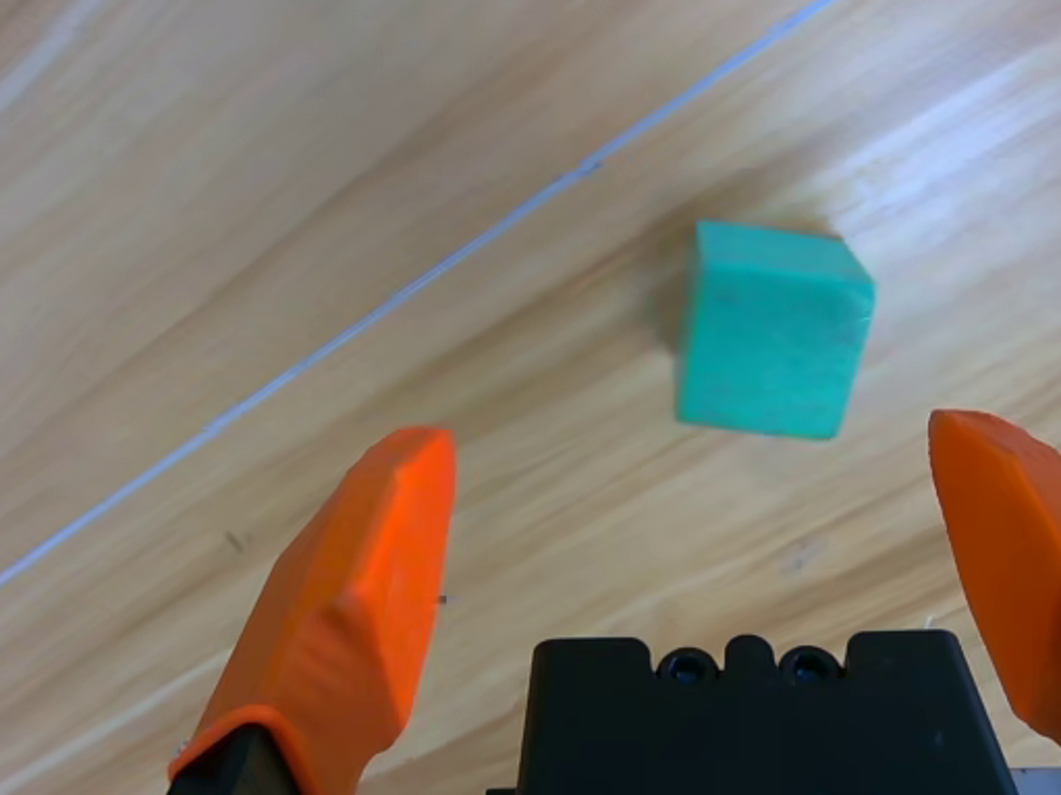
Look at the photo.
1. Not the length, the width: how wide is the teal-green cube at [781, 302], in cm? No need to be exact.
4 centimeters
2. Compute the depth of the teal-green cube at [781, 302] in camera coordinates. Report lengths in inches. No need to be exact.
7 inches
